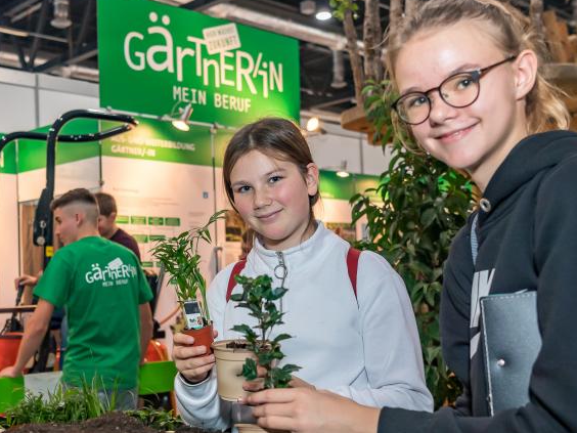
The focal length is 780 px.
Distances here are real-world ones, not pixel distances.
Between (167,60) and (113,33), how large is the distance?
0.59 metres

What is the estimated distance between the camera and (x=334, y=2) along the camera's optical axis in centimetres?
617

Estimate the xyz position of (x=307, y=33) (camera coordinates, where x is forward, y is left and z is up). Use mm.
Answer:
(12690, -280, 2903)

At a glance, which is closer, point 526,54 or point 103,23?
point 526,54

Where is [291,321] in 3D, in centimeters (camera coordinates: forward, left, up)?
(182, -1, -25)

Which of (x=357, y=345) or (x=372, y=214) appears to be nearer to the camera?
(x=357, y=345)

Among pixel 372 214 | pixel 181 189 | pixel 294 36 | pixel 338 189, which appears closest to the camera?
pixel 372 214

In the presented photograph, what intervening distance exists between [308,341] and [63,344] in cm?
368

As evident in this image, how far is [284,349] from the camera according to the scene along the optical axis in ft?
5.90

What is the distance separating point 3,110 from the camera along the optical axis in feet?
26.7

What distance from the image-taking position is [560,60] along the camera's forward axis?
6.15 metres

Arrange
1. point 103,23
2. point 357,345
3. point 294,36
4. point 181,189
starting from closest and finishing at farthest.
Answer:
point 357,345 < point 103,23 < point 181,189 < point 294,36

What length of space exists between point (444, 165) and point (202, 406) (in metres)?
1.97

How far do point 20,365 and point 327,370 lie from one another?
2714 millimetres

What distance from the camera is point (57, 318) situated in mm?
5001

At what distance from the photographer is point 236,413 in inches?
53.5

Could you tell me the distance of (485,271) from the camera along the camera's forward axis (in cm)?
113

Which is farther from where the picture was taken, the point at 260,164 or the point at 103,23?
the point at 103,23

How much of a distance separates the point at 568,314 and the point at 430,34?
1.59ft

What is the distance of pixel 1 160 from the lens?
7748 millimetres

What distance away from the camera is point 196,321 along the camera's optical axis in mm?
1542

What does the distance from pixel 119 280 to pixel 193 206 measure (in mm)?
3309

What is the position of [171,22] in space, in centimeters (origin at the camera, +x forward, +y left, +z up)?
(573, 86, 142)
